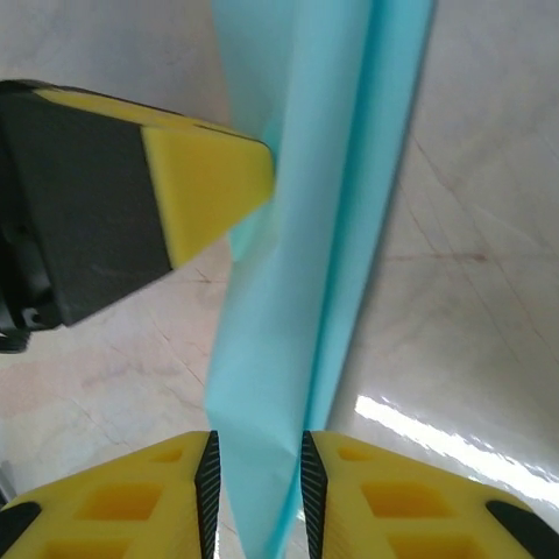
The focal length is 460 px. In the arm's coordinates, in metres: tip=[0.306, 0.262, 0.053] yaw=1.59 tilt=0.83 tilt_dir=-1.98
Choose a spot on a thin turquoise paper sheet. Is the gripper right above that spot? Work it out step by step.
Thin turquoise paper sheet: pixel (322, 70)
Spot straight below the gripper: (374, 393)
Offset right in the image ≈ -0.010 m
Offset up in the image ≈ 0.082 m
Image right, in the arm's axes = (cos(yaw), sin(yaw)) = (cos(1.59), sin(1.59)) = (-0.019, 1.000)
Image up, in the arm's axes = (-sin(yaw), cos(yaw)) = (-1.000, -0.019)
Move = offset right · image right + offset up · image up = -0.010 · (-0.019, 1.000) + 0.082 · (-1.000, -0.019) = (-0.082, -0.012) m
New position = tip + move = (0.306, 0.262) + (-0.082, -0.012) = (0.224, 0.250) m
Length of the move = √((-0.082)² + (-0.012)²) = 0.083 m
Lined up (within 0.02 m)? 0.083 ≥ 0.02, so no
